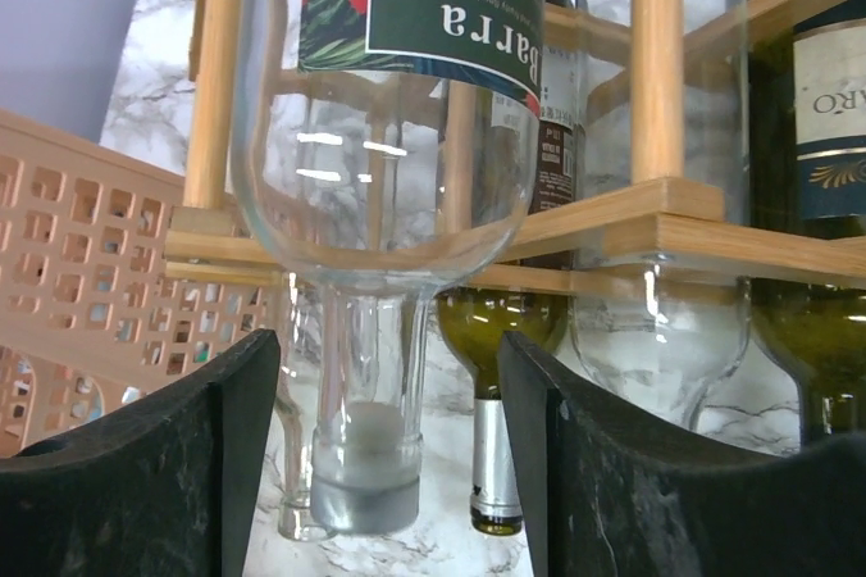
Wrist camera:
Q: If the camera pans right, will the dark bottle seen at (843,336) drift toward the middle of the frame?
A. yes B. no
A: A
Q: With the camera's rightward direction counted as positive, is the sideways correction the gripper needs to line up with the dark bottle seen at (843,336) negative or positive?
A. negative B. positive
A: B
